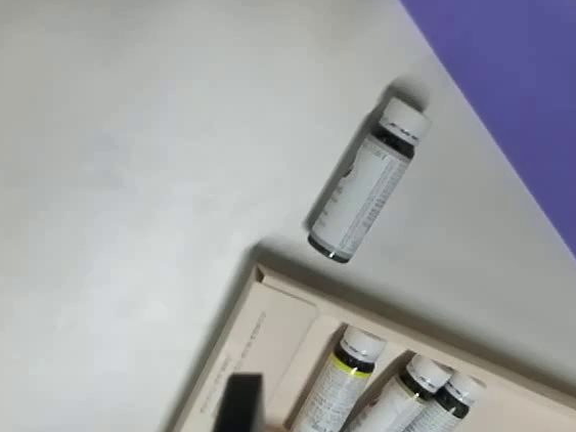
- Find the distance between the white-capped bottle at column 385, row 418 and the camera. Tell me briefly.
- Around 40.0 centimetres.
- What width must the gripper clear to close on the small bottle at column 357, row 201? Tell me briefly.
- Somewhere near 2.3 centimetres.
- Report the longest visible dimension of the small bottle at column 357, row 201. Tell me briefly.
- My estimate is 7.8 centimetres.
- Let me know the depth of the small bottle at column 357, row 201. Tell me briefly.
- I'd say 34.7 centimetres.
